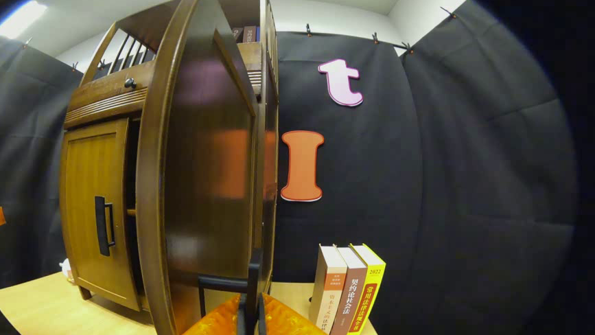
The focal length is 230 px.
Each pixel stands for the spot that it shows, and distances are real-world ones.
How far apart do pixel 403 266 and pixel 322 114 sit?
0.879 m

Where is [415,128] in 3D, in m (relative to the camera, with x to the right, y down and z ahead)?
(0.582, -0.228, 0.943)

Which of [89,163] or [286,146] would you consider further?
[286,146]

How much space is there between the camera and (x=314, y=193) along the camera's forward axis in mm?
916

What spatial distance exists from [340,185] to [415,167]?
1.258ft

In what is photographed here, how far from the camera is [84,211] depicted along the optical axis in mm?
333

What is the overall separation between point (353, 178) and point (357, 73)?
1.927ft

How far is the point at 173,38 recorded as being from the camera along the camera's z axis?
0.326 feet

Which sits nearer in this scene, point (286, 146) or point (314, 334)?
point (314, 334)

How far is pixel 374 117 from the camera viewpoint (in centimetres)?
95.6

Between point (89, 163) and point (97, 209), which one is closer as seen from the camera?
point (97, 209)

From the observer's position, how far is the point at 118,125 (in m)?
0.354

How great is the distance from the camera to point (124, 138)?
35.2cm

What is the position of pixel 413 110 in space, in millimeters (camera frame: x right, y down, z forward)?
(591, -328, 956)

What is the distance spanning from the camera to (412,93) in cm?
97.2

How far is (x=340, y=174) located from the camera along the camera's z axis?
0.926 metres

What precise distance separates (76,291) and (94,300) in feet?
0.369

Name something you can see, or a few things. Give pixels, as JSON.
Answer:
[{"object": "table", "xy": [82, 331]}]
